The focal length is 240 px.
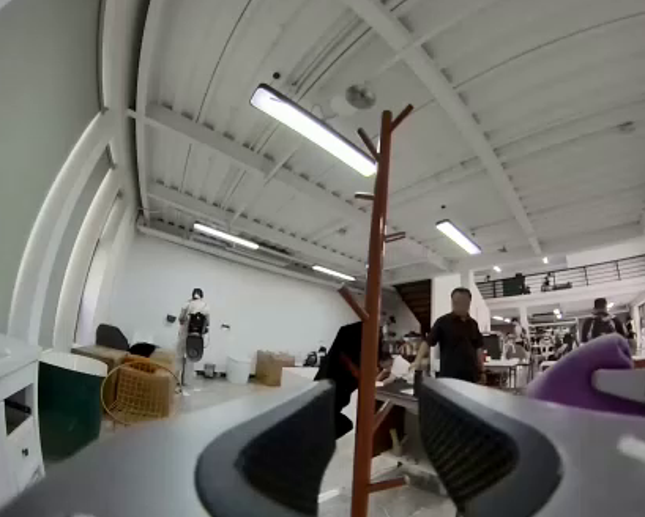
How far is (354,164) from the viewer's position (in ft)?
6.460

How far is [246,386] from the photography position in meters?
4.027

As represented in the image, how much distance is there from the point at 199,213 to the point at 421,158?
10.732ft

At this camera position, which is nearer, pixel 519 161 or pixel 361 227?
pixel 519 161

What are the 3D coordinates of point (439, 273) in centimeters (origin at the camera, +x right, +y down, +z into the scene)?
(230.0, 29.4, 432.0)

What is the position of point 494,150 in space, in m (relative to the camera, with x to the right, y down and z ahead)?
(1.549, -1.052, 1.739)

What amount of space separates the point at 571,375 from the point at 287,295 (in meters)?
5.154

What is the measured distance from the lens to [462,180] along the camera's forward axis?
7.359 ft

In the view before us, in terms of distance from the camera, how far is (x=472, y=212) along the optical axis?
2.732 m

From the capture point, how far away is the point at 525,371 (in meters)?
2.988

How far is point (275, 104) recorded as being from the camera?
5.005 ft

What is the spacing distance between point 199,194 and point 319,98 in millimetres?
2550

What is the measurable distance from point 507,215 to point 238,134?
3406 millimetres

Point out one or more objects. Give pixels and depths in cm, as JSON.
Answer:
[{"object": "pole", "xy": [372, 276], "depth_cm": 44.8}]

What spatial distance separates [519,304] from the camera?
381.9 centimetres

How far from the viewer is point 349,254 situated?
16.139 feet

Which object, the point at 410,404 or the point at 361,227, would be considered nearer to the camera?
the point at 410,404

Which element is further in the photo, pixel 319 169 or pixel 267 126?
pixel 319 169
